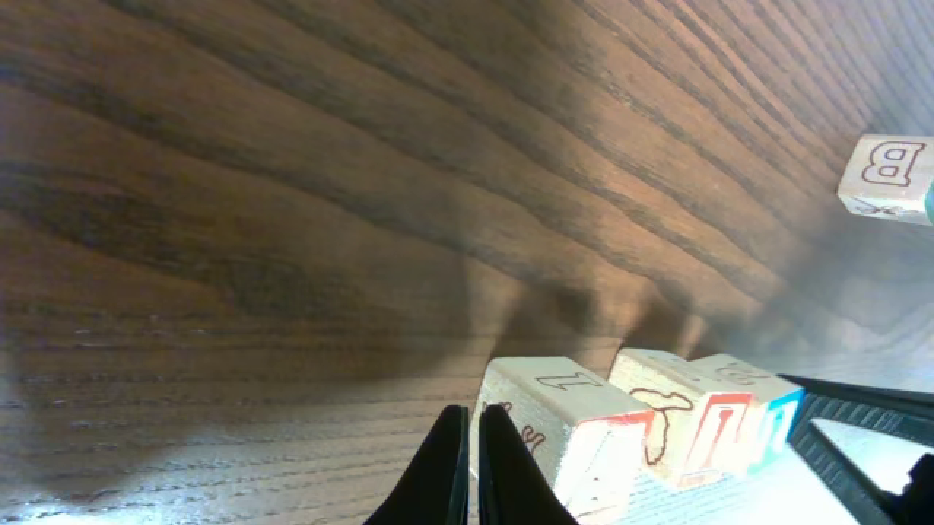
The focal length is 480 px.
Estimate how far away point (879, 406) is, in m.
0.163
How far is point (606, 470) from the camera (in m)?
0.106
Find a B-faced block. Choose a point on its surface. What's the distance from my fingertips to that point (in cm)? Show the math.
Where the fingertips would meet: pixel (466, 430), depth ≈ 9.5 cm
B-faced block: pixel (888, 174), depth ≈ 19.9 cm
Forward = object depth − fingertip depth = 19.9 − 9.5 = 10.4 cm
Right of the fingertips ≈ 17.8 cm
Down from the fingertips ≈ -7.1 cm
Total distance = √(forward² + right² + down²) = √(10.4² + 17.8² + (-7.1)²) = 21.8 cm
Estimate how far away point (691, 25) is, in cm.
12.6
